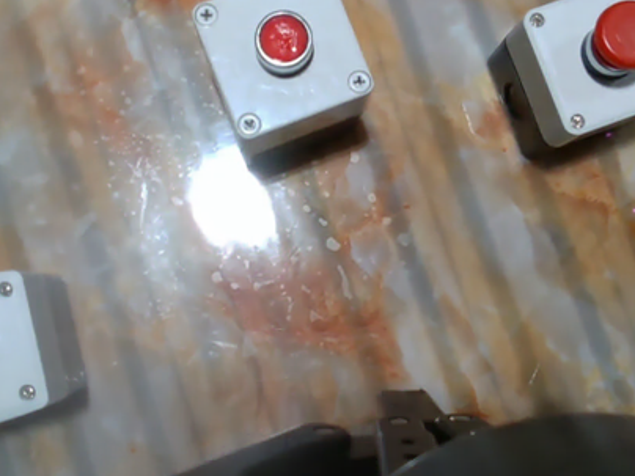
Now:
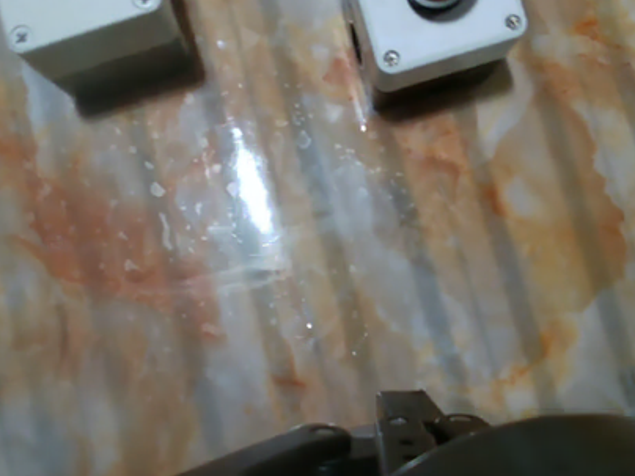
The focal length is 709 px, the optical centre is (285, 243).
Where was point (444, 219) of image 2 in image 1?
[597, 255]
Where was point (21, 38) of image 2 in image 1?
[249, 125]
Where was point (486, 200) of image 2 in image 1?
[633, 235]
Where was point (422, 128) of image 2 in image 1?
[571, 173]
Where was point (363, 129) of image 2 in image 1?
[518, 177]
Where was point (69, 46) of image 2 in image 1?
[288, 127]
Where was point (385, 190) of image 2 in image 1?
[543, 232]
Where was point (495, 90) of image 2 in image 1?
[633, 135]
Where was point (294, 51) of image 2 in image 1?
[448, 108]
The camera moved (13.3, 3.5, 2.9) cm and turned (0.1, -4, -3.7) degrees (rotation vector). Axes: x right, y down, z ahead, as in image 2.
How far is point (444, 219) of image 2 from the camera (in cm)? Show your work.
In image 1: (597, 255)
Lens distortion: small
Corrected for the turn = (597, 255) rotated by (-0.1, 4, 3.7) degrees = (657, 279)
Disparity in x = 657 - 444 = 213 px
Pixels from centre = 657 - 285 = 372 px
Depth = (focal length · move right - pixels from centre · move ahead) / disparity = (709 · 13.3 - 372 · 2.9) / 213 = (9429.7 - 1078.8) / 213 = 8350.9 / 213 = 39.2 cm
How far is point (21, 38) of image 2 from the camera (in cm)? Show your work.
In image 1: (249, 125)
Lens distortion: small
Corrected for the turn = (249, 125) rotated by (-0.1, 4, 3.7) degrees = (306, 126)
Disparity in x = 306 - 21 = 285 px
Pixels from centre = 306 - 285 = 21 px
Depth = (focal length · move right - pixels from centre · move ahead) / disparity = (709 · 13.3 - 21 · 2.9) / 285 = (9429.7 - 60.9) / 285 = 9368.8 / 285 = 32.9 cm
